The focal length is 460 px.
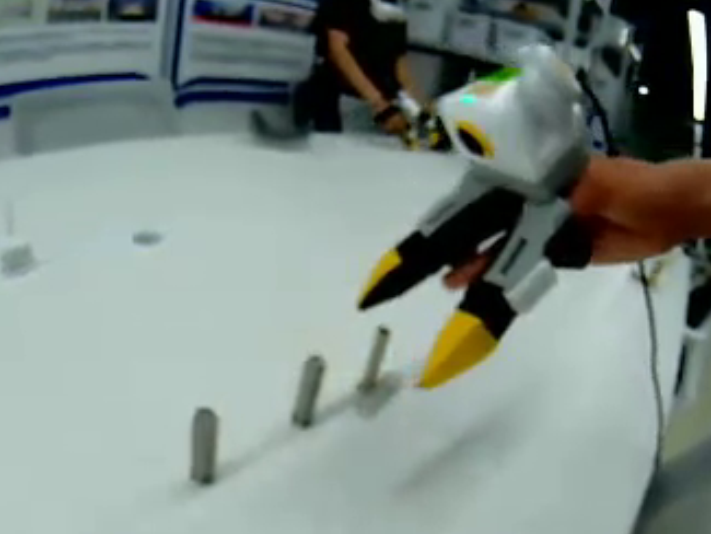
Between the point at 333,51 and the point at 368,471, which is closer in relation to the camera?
the point at 368,471

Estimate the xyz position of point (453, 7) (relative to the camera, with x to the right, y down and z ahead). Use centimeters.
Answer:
(64.1, -157.5, 246.7)

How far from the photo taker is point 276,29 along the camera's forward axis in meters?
2.42

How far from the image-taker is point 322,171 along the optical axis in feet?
3.28

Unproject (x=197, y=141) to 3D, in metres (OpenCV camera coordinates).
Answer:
(-0.383, -0.326, 1.095)

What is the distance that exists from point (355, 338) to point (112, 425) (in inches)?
9.30

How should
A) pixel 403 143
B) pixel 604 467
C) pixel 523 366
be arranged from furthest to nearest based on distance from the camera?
pixel 403 143
pixel 523 366
pixel 604 467

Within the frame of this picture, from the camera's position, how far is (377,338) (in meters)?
0.35

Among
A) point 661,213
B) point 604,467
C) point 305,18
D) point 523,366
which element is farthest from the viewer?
point 305,18

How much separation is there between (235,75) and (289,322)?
2.31 metres

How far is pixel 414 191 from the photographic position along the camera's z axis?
1.01 meters

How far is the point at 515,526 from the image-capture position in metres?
0.27

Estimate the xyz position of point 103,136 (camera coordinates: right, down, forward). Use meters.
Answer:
(-0.588, -0.337, 0.977)

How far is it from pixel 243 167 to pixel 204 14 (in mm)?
1678

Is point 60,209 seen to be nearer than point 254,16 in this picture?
Yes

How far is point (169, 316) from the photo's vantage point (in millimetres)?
401

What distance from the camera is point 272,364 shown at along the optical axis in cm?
37.4

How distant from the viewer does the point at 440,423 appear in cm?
35.1

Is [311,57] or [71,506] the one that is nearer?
[71,506]

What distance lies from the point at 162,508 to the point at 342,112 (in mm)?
1546

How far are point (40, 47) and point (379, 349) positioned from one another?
2081 mm

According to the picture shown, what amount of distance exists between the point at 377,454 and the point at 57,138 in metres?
1.00

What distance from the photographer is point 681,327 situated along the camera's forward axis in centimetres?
71.2
